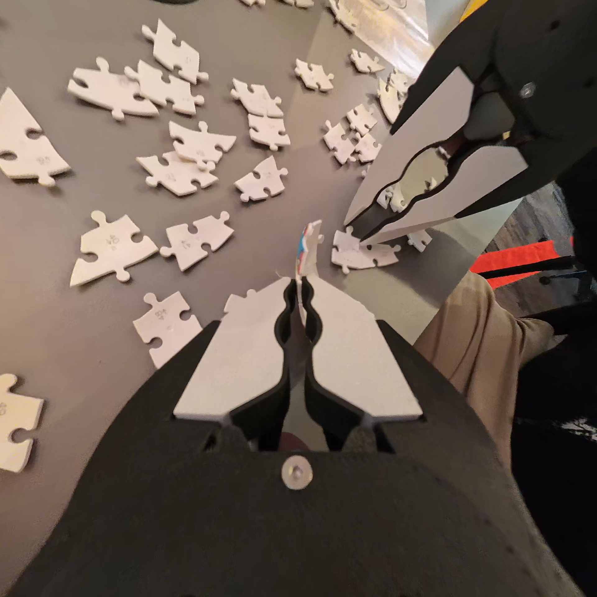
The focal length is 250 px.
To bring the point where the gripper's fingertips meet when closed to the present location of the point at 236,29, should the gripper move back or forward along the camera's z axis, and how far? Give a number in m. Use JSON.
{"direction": "forward", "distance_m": 0.051}

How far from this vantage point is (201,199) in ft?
0.505

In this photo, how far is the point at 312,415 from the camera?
0.245ft

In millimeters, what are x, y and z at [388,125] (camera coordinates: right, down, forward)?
(94, -181, 262)

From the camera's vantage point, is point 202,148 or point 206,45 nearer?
point 202,148

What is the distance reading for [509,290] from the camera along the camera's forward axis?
1.717 metres

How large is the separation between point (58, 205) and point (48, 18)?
0.357 ft

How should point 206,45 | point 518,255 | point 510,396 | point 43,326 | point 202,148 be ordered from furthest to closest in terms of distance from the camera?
point 518,255 → point 510,396 → point 206,45 → point 202,148 → point 43,326

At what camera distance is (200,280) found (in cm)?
14.4

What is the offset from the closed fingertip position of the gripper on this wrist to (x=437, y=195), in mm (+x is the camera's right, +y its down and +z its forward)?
(88, -55, 16)

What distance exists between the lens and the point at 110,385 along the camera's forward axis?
0.116m

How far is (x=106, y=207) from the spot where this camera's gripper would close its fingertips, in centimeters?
10.7

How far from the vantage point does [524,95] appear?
12.3cm

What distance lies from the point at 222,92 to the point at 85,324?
174mm

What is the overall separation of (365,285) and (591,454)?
224mm

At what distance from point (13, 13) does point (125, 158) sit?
8.5cm

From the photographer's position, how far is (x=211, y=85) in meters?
0.174

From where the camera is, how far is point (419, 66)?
31.9 cm

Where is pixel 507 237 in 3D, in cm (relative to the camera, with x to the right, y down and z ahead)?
(160.6, -46.6, 192.1)

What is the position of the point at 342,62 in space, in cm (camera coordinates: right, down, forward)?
(4.4, -23.4, 24.9)

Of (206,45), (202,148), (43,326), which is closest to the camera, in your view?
(43,326)

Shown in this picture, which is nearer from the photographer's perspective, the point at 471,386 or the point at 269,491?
the point at 269,491

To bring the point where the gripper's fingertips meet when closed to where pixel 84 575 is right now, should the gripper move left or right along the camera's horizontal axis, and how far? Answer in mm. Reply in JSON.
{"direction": "left", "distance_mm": 32}

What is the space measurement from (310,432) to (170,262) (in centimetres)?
13.1

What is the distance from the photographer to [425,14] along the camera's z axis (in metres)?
0.363

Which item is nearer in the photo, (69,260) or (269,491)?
(269,491)

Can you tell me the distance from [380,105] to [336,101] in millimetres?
64
